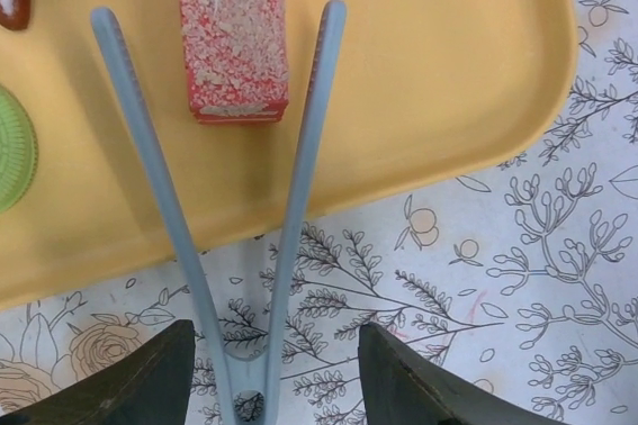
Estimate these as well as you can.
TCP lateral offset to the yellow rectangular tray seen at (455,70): right by 0.059 metres
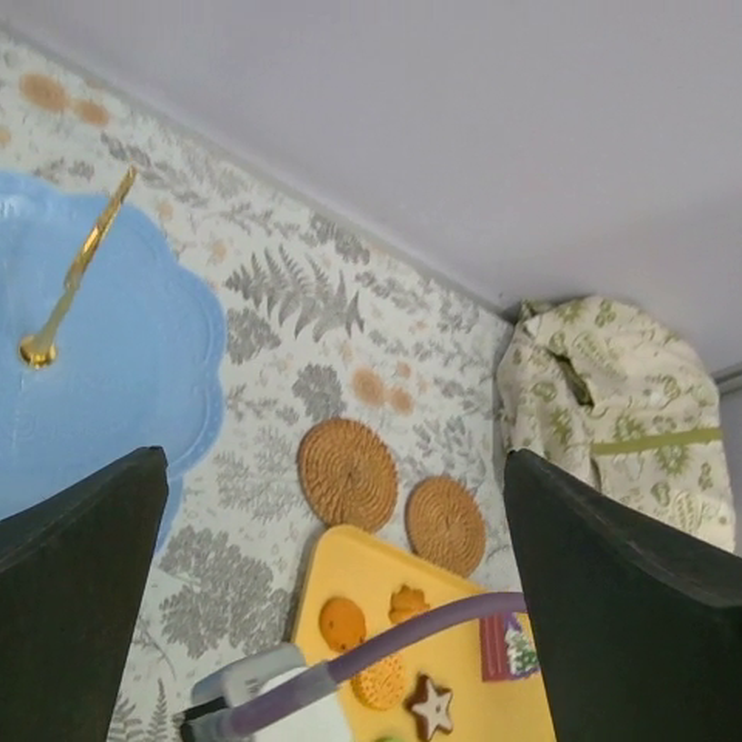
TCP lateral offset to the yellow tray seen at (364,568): right by 0.017 metres
